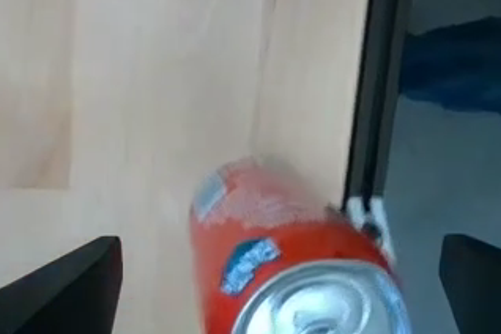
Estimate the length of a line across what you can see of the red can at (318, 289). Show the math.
Real size ≈ 6.0 cm
Edges: (200, 305), (393, 279)
Size in pixels = √((393 - 200)² + (305 - 279)²) = 195 px
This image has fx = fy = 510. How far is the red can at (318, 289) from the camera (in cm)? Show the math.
Distance = focal length × real size / size in pixels = 510 × 6.0 / 195 = 15.7 cm
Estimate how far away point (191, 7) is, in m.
0.240
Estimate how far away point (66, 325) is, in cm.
8.0
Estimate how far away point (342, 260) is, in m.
0.146
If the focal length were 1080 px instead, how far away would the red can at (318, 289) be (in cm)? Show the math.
Distance = focal length × real size / size in pixels = 1080 × 6.0 / 195 = 33.2 cm
